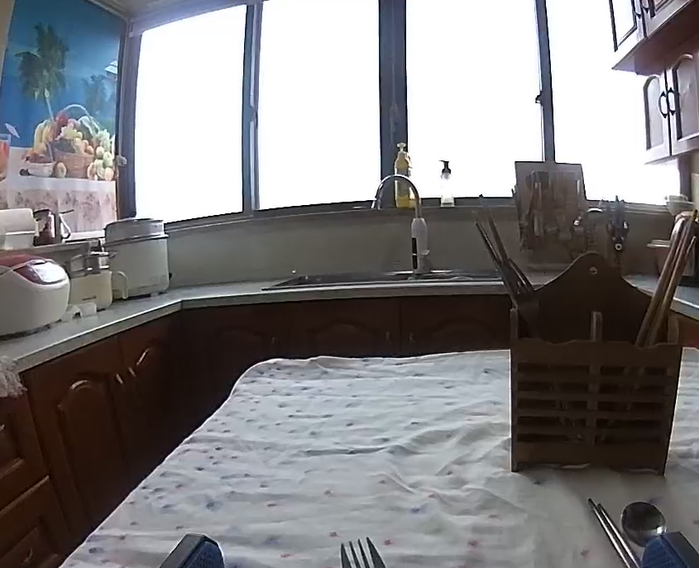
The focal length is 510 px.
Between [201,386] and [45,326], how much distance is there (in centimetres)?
56.8

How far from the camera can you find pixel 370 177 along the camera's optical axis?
2229 millimetres

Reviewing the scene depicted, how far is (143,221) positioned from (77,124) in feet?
2.240

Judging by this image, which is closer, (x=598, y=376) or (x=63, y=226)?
(x=598, y=376)

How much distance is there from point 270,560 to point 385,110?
2.111m

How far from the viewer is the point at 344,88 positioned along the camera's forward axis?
2.220 metres

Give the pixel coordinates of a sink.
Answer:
(393,276)

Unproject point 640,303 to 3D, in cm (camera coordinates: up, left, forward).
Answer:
(-0.9, -26.4, 41.2)

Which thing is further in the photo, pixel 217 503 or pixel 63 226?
pixel 63 226

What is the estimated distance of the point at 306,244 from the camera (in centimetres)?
215.4

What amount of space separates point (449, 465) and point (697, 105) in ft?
5.274

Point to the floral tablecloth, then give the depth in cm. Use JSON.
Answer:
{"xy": [343, 470], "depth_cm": 42.5}

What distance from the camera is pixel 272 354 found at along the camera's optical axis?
5.137 feet

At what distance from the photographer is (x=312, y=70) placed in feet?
7.356

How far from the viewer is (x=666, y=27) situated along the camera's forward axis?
131.4cm

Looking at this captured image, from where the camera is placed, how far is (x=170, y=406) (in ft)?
4.916

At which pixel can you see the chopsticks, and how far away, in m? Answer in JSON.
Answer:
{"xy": [614, 536], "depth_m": 0.277}

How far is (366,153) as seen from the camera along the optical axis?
87.54 inches

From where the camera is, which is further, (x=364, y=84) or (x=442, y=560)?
(x=364, y=84)

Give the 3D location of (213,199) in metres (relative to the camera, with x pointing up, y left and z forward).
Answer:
(0.418, 0.654, 2.363)
